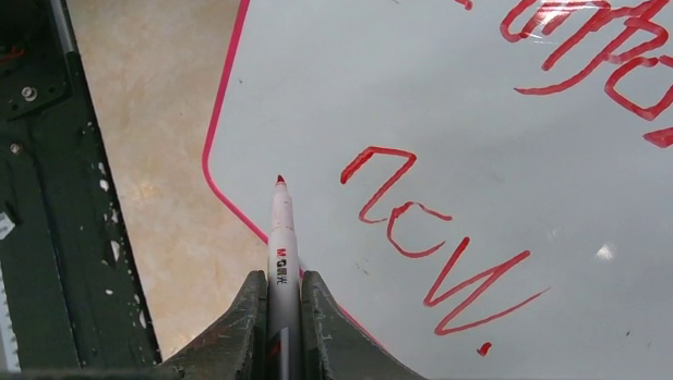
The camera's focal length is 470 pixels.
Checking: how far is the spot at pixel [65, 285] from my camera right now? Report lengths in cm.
38.2 centimetres

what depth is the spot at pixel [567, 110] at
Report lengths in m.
0.203 metres

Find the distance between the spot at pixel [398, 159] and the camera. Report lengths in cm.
25.7 centimetres

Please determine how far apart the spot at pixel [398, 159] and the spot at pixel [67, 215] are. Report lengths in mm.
310 millimetres

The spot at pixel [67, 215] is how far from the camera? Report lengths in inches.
15.8 inches

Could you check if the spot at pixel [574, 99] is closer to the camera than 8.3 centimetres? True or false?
false

